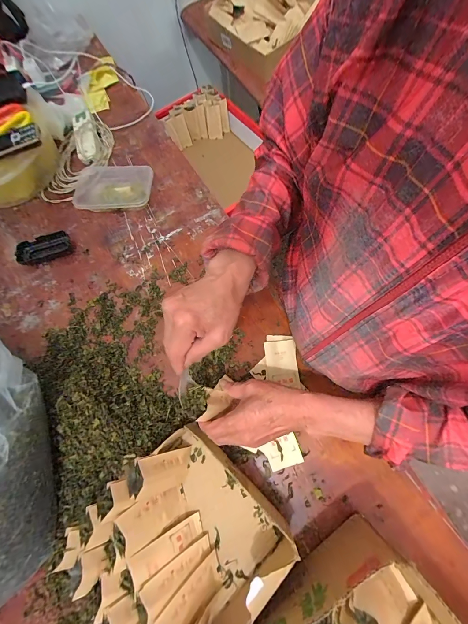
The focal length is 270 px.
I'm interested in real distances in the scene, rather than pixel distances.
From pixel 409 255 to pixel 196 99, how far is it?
1.04 metres

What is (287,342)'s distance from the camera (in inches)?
19.26

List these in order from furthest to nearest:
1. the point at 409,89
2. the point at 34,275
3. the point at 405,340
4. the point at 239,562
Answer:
the point at 34,275 → the point at 239,562 → the point at 405,340 → the point at 409,89

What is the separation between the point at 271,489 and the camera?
0.43 meters

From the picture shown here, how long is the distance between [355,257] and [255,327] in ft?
0.94

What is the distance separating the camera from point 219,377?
484 millimetres

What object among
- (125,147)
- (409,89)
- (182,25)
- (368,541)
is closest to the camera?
(409,89)

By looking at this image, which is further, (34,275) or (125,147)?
(125,147)

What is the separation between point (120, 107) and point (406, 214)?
82.5cm

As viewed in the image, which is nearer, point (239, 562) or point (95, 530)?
point (95, 530)

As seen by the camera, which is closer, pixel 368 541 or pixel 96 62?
pixel 368 541

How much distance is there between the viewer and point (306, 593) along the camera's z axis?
1.079 feet

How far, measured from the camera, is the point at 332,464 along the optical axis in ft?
1.45

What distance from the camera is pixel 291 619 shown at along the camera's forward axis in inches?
11.83

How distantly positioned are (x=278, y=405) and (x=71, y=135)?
0.79 m

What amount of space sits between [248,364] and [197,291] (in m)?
0.23

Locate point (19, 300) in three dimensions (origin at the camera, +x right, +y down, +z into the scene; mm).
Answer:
(-438, -24, 560)

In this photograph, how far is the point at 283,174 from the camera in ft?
1.16

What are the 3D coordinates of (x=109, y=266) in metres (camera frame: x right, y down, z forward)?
(-0.264, -0.096, 0.581)

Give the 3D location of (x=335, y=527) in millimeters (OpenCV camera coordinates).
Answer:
(149, 317, 404)

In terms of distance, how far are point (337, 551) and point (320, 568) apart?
3.0cm

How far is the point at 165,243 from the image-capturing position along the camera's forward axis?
586mm

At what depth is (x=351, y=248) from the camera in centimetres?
25.6
